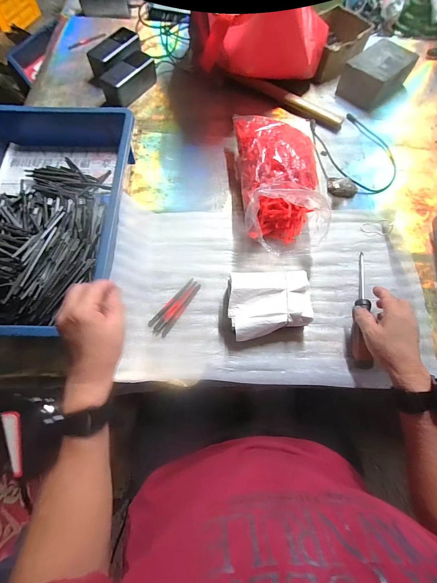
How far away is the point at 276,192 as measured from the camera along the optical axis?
425 mm

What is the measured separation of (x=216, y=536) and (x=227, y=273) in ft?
1.112

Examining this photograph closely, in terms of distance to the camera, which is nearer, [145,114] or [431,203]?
[431,203]

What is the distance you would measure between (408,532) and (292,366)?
20.6 centimetres

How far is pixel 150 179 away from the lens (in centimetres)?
54.5

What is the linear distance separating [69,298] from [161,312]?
0.161 m

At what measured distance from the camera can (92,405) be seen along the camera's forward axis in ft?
0.878

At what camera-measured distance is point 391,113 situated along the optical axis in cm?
64.3

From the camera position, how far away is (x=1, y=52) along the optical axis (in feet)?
3.914

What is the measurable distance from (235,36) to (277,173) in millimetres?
266

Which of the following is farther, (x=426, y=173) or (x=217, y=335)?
(x=426, y=173)

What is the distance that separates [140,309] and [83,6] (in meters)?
0.893

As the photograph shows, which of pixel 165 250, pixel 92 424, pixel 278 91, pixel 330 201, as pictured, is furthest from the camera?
pixel 278 91

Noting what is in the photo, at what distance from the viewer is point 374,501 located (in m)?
0.247

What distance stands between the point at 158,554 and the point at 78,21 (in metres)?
1.104

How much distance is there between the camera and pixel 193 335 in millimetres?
423

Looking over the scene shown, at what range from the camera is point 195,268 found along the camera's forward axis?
1.561 ft

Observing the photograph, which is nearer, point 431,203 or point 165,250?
point 165,250

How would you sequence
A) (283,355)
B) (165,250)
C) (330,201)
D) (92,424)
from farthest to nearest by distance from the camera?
(330,201) > (165,250) > (283,355) > (92,424)

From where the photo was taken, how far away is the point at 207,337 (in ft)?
1.373

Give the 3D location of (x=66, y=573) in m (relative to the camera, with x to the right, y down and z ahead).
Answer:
(-0.131, 0.243, 0.230)

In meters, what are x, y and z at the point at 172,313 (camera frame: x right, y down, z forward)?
(-0.074, 0.035, 0.434)

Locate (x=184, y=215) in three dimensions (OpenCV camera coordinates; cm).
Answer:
(-6.4, -14.5, 51.2)
